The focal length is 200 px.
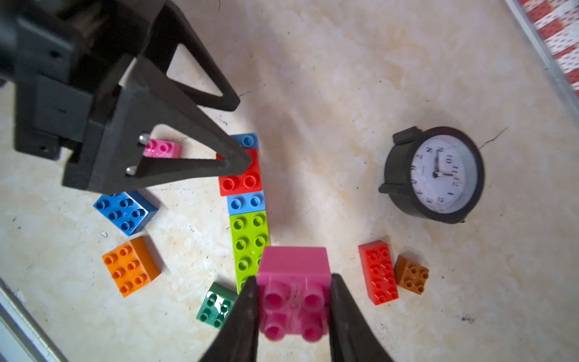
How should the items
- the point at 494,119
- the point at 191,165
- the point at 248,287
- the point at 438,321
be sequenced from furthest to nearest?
the point at 494,119 > the point at 438,321 > the point at 191,165 > the point at 248,287

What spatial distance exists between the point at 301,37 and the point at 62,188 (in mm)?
338

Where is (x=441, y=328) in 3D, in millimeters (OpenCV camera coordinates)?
(205, 191, 276)

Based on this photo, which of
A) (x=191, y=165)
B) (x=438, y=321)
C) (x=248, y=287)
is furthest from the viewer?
(x=438, y=321)

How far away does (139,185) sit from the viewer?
11.7 cm

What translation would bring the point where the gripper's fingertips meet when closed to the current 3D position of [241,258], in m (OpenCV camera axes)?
(-0.044, 0.015, 0.082)

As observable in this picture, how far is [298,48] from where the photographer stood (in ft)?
0.89

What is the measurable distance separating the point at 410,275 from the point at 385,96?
8.71 inches

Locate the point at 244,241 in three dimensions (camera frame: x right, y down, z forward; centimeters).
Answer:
(-4.0, 5.1, 17.6)

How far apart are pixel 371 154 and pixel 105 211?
32.2 cm

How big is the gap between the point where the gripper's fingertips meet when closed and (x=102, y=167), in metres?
0.11

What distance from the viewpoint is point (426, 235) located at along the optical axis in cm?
27.9

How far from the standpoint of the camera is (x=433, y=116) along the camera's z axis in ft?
0.95

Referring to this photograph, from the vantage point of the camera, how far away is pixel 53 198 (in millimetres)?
233

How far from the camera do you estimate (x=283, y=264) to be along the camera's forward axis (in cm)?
9.2

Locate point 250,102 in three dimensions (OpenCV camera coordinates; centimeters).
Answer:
(-5.1, -9.1, 26.2)

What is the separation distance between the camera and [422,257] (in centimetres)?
27.8

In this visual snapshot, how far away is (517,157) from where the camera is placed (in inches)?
11.88

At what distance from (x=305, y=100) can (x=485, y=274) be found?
1.120 feet

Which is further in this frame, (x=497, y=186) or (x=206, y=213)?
(x=497, y=186)

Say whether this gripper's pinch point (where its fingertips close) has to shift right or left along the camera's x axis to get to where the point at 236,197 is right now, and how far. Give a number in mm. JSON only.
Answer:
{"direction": "left", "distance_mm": 47}

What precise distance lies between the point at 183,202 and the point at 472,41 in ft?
1.52

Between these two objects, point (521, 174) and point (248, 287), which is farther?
point (521, 174)

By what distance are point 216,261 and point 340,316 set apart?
0.708ft

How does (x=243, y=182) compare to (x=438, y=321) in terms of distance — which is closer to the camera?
(x=243, y=182)

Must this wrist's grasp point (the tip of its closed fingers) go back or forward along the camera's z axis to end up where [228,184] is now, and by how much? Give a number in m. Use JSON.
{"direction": "forward", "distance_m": 0.074}

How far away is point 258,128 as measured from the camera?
262 millimetres
